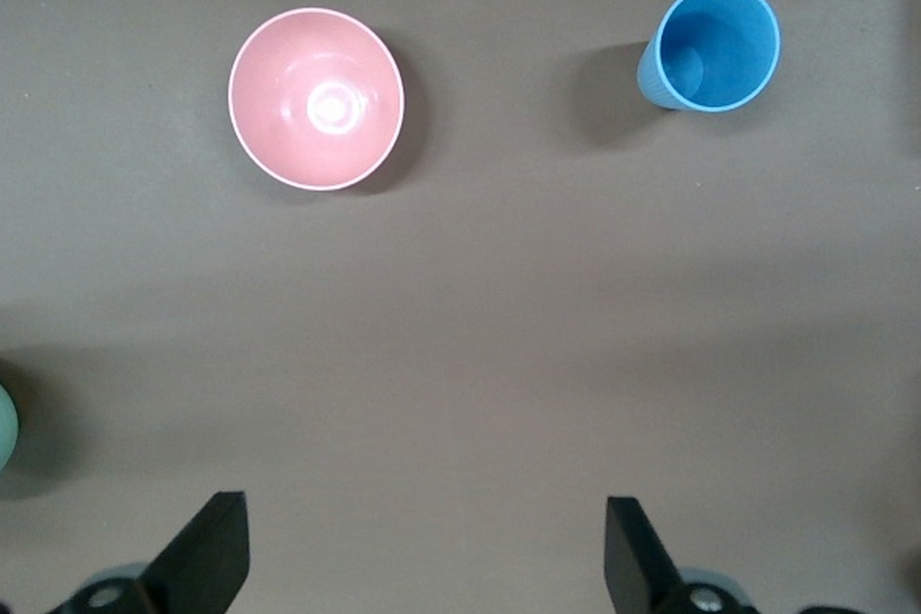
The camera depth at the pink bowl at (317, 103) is 20 in.
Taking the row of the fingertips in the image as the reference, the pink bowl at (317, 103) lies above it.
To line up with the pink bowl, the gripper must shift left.
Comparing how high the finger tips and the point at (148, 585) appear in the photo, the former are higher.
